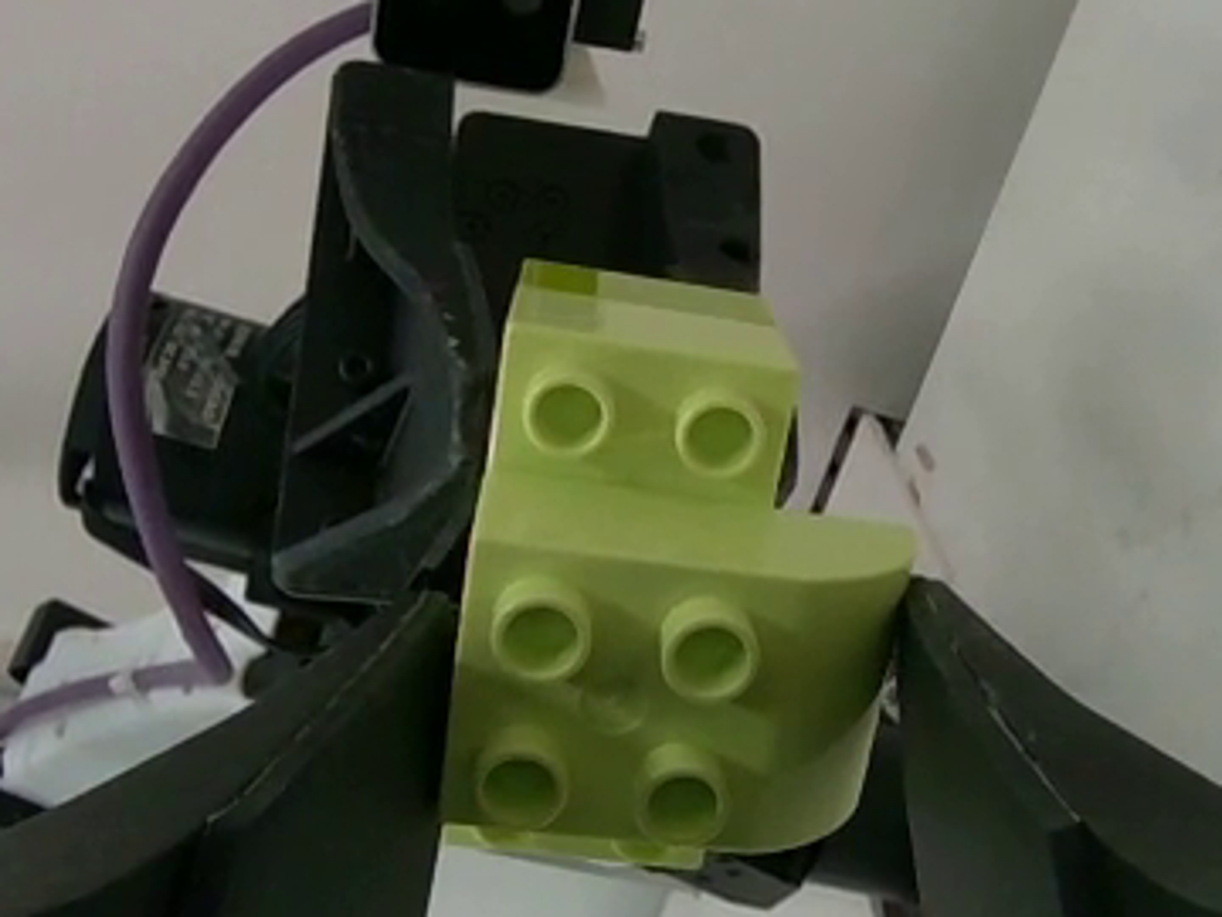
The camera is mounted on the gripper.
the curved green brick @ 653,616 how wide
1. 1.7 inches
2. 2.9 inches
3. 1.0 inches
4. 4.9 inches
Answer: 1
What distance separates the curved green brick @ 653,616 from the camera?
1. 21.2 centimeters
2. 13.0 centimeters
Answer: 2
